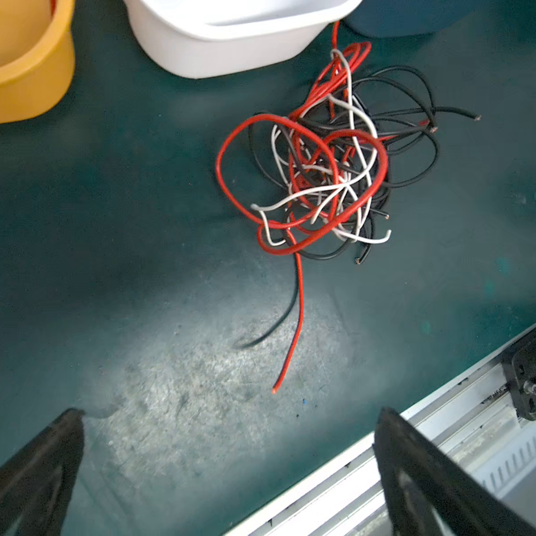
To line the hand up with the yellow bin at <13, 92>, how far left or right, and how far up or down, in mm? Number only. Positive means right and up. (-105, +90)
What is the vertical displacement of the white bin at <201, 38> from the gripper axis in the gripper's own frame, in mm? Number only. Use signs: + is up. +114
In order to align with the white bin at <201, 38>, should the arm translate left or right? left
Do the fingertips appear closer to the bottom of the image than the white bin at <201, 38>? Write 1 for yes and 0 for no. 1
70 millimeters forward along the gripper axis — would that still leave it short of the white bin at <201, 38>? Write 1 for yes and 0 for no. 1
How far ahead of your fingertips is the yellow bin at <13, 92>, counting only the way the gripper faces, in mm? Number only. 109
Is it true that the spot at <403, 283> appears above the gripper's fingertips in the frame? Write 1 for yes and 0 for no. 1
